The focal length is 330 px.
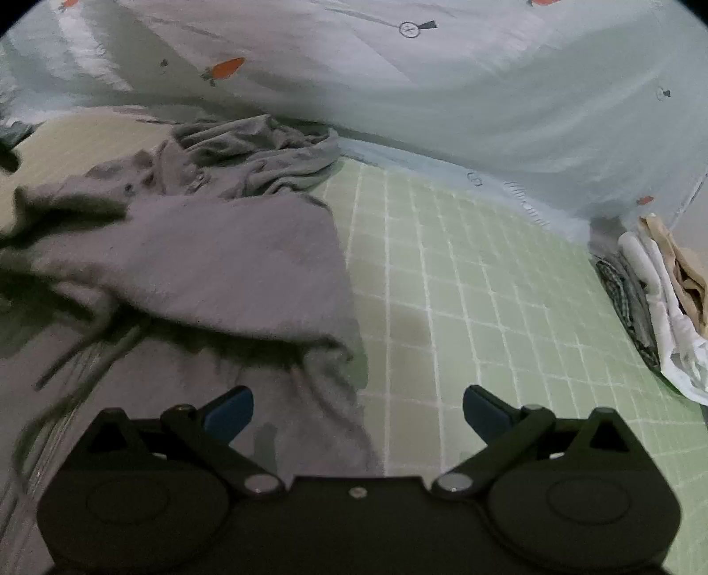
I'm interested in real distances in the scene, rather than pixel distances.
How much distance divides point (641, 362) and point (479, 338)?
1.033ft

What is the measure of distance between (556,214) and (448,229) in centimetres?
32.0

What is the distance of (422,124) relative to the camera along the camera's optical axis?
43.3cm

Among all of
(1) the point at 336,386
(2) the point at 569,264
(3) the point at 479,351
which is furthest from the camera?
(2) the point at 569,264

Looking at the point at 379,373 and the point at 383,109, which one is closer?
the point at 379,373

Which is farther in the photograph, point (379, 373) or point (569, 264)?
point (569, 264)

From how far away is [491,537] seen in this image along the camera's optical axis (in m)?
0.041

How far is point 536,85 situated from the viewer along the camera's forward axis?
0.352 meters

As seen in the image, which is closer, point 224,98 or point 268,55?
point 268,55

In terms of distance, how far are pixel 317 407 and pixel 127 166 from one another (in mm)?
330

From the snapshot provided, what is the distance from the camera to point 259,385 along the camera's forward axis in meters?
0.178

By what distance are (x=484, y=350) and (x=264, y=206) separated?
8.68 inches

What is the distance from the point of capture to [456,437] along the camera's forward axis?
0.656 ft

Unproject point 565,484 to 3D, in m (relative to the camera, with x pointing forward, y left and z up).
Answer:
(0.048, -0.039, -0.034)

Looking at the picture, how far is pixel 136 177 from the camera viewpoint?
27.1cm

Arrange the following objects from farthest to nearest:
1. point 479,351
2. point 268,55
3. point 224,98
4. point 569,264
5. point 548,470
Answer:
point 569,264
point 224,98
point 268,55
point 479,351
point 548,470

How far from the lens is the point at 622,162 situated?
431 millimetres

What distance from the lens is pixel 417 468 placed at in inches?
7.03

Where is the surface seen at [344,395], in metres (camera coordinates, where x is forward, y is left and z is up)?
(0.186, 0.009, -0.049)

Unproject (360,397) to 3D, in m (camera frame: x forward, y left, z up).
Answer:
(0.202, 0.000, -0.055)

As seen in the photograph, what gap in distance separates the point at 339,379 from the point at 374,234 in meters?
0.192

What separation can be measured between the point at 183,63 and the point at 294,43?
17.8 cm

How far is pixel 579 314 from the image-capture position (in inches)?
14.38
